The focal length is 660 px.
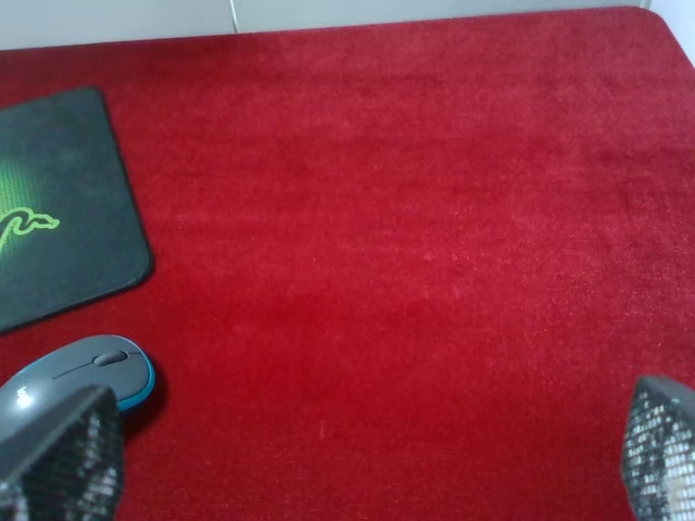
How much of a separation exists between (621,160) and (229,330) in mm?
331

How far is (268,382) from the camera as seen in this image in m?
0.410

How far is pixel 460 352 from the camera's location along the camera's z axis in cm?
41.8

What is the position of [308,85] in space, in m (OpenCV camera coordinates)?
(-0.037, -0.161, 0.607)

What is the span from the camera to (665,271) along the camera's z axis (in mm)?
451

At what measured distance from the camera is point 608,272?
453 mm

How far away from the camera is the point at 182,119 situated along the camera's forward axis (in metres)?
0.580

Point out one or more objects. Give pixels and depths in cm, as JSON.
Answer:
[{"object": "mouse", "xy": [80, 375], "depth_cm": 38.0}]

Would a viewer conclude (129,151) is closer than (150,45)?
Yes

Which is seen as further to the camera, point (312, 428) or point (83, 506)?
point (312, 428)

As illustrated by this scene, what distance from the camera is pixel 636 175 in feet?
1.681

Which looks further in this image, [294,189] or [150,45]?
[150,45]

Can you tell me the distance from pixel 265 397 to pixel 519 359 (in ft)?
0.520

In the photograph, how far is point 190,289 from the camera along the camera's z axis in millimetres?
460

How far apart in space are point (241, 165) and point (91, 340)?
0.197m

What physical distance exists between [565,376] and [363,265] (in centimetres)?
15.2

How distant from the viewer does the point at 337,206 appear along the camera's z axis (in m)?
0.506

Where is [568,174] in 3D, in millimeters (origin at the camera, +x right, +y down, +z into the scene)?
(170, -68, 518)
